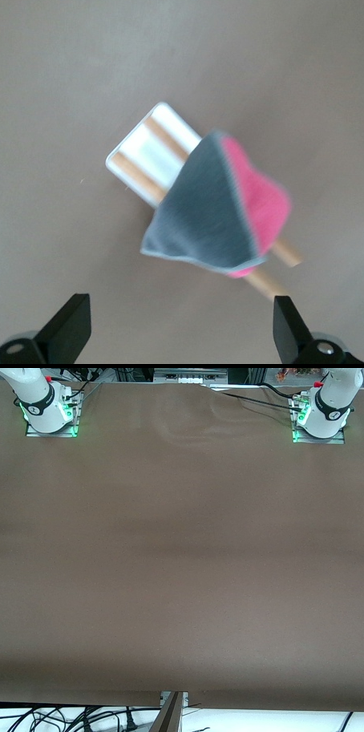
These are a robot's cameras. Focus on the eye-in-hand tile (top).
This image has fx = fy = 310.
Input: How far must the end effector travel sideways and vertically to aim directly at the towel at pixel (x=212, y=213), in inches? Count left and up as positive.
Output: (-0.7, +0.8)
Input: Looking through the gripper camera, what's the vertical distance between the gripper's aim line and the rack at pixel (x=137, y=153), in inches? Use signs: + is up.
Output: +3.2
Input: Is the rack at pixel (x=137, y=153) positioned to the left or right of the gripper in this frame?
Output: left
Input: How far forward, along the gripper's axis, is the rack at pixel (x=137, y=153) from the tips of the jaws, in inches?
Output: 9.3
